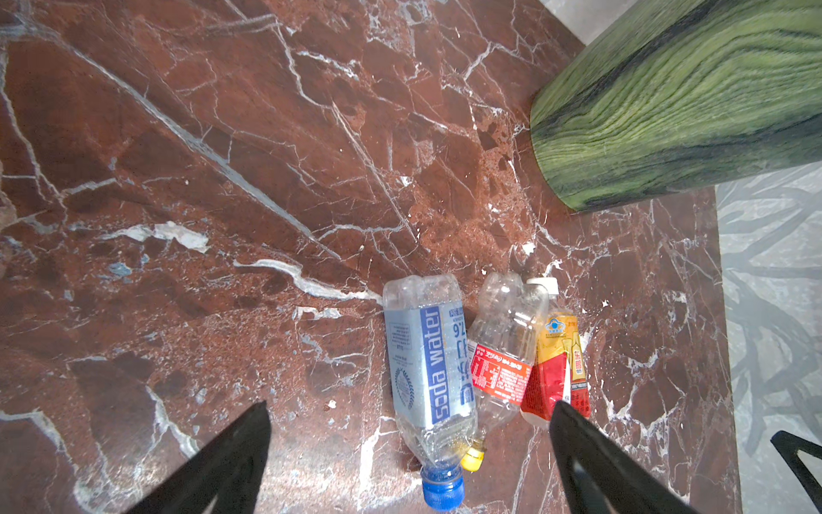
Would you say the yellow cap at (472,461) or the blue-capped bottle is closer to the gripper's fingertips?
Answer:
The blue-capped bottle.
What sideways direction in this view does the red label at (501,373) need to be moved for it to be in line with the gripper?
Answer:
Left.
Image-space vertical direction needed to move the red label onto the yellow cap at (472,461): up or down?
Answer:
Down.
